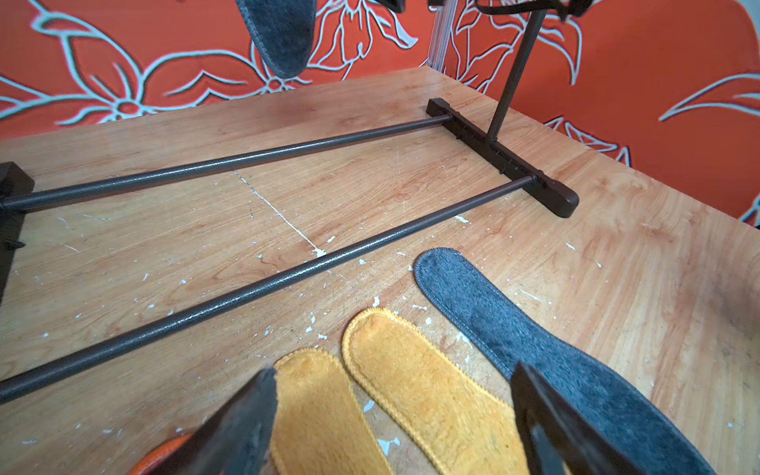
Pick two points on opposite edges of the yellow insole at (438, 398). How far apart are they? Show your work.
Physical size ≈ 5.8 cm
Edge pixels: (408, 434), (461, 371)
Size in pixels = sqrt((461 - 408)^2 + (434 - 371)^2) = 82 px
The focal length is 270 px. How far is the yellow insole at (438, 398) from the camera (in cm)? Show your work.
Distance = focal length * physical size / size in pixels = 270 * 5.8 / 82 = 19.1 cm
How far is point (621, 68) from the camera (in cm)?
49.2
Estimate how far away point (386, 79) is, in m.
0.619
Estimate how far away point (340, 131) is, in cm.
44.1
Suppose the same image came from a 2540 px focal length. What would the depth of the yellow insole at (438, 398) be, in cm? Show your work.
Distance = focal length * physical size / size in pixels = 2540 * 5.8 / 82 = 179.7 cm
